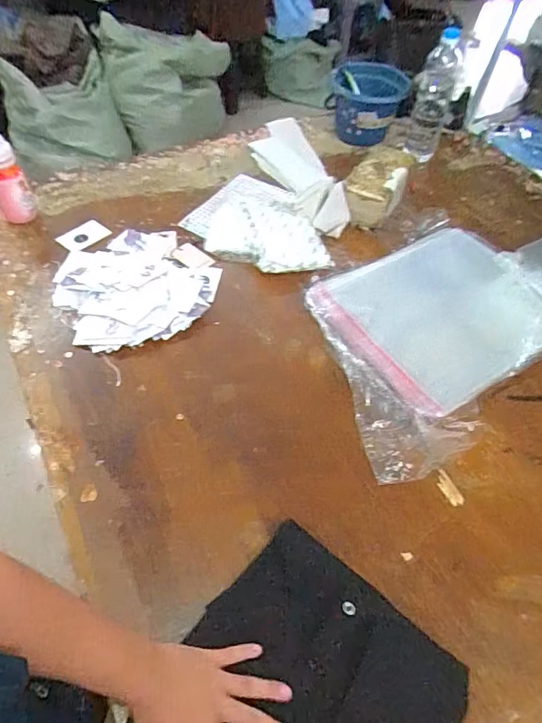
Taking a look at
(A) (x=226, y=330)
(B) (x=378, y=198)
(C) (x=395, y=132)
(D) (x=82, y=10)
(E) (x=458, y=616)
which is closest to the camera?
(E) (x=458, y=616)

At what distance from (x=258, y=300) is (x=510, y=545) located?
21.74 inches

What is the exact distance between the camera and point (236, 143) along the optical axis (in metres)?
1.141

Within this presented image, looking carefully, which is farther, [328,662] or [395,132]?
[395,132]

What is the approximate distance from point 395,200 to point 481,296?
0.279 m

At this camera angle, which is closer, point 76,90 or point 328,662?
point 328,662

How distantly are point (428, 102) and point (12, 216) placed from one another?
2.954 feet

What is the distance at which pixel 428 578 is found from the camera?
0.582 metres

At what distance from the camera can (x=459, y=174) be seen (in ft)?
3.564

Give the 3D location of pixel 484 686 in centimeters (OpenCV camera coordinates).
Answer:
(23.6, 35.9, 51.3)

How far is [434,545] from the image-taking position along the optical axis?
0.606m

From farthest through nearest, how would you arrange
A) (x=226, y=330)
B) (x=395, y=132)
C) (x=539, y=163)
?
(x=539, y=163) → (x=395, y=132) → (x=226, y=330)

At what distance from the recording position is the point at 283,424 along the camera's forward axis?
70.8 centimetres

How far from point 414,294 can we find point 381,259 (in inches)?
4.58

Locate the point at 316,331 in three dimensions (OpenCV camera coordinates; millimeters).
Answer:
(79, -52, 810)

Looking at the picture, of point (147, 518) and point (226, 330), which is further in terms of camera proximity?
point (226, 330)

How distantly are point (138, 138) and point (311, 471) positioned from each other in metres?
2.128

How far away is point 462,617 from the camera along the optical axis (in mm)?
554

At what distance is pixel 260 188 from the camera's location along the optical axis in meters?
1.042

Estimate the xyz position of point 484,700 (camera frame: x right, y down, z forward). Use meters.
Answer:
(0.233, 0.369, 0.506)

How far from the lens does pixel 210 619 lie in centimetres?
53.9

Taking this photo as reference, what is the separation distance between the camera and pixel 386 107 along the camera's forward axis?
3.560 feet

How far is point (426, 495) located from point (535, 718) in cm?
25.3
